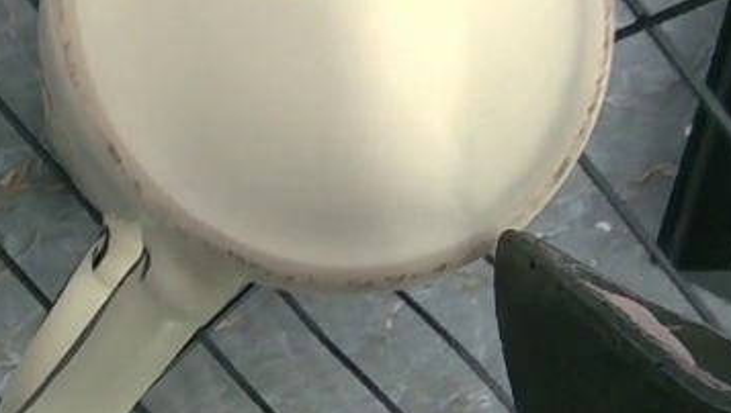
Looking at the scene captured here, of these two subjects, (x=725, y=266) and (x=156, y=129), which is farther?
(x=725, y=266)

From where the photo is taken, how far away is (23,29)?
252mm

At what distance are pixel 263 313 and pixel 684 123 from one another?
7.07 inches

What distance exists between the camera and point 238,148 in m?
0.142

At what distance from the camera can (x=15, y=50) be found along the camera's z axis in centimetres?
25.0

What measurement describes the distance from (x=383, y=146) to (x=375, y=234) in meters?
0.015

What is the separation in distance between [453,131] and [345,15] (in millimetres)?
28

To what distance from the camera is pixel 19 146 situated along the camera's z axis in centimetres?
25.0

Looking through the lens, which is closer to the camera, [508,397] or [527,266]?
[527,266]

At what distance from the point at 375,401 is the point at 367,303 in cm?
3.1

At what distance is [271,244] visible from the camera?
144 millimetres

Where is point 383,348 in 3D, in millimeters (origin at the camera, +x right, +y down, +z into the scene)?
(5, 46, 293)

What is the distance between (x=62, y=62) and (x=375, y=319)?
0.176 meters

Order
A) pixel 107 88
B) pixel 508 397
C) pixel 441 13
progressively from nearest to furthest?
pixel 107 88 → pixel 441 13 → pixel 508 397

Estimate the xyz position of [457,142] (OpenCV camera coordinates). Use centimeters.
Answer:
(1.5, -1.1, 15.6)

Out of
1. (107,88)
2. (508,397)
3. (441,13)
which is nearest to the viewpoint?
(107,88)

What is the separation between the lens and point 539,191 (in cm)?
16.3

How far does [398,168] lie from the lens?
151mm

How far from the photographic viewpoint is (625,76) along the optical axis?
332mm

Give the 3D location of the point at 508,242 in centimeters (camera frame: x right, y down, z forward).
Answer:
(2.2, 0.5, 14.6)

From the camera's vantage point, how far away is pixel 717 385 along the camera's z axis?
90mm
